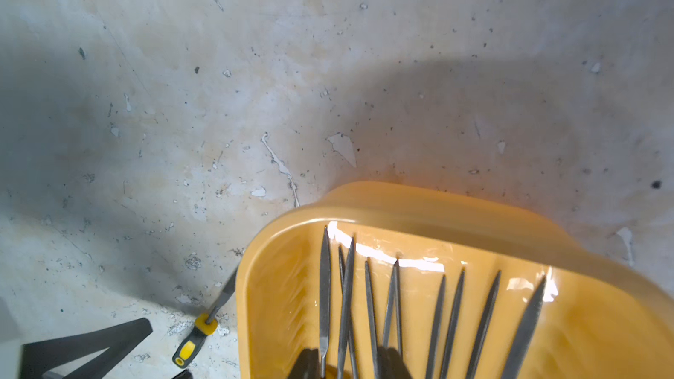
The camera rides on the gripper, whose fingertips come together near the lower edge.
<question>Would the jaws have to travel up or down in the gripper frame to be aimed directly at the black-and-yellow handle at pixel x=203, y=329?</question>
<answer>To aim directly at the black-and-yellow handle at pixel x=203, y=329, the end effector must shift, in its own frame, down.</answer>
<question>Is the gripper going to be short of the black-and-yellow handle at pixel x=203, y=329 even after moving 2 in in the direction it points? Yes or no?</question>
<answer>Yes.</answer>
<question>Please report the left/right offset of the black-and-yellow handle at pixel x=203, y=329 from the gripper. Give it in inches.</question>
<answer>4.4 in left to line up with the black-and-yellow handle at pixel x=203, y=329.</answer>
